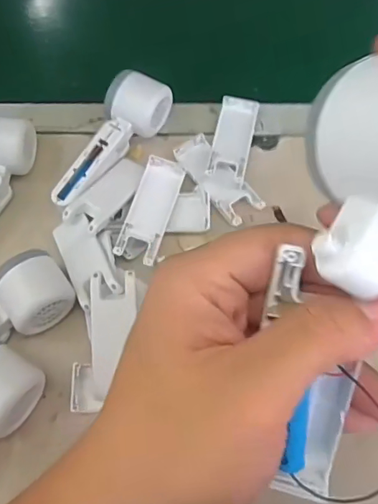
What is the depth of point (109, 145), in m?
0.470
